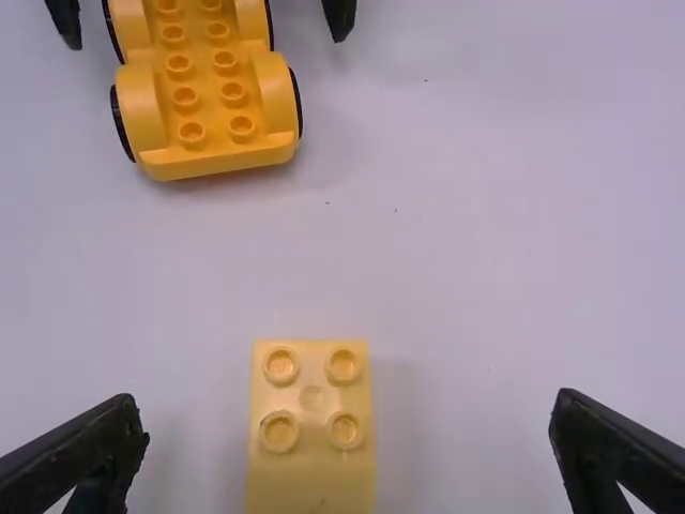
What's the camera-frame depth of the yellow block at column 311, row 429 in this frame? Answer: approximately 10.3 centimeters
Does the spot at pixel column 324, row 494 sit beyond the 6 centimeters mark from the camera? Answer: yes
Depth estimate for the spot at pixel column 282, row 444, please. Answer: approximately 10.0 centimeters
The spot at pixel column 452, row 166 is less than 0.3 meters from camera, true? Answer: yes
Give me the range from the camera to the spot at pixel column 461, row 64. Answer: approximately 20.4 centimeters
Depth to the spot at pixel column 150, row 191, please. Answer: approximately 15.2 centimeters
